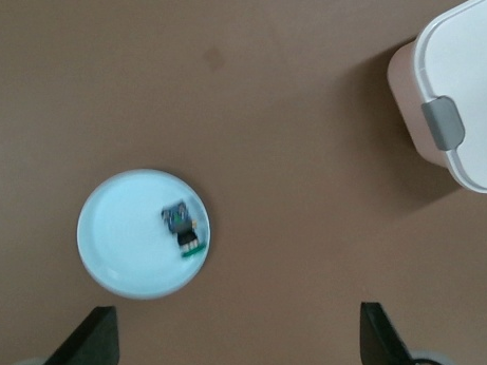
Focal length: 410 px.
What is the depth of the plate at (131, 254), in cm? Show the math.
Physical span ≈ 18.4 cm
Edge pixels: (77, 234), (209, 234)
Span in the image = 209 - 77 = 132 px
Depth = focal length × physical span / span in the image = 410 × 18.4 / 132 = 57.2 cm
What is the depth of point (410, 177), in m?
0.66
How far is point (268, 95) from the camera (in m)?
0.61
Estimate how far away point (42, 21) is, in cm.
55.0
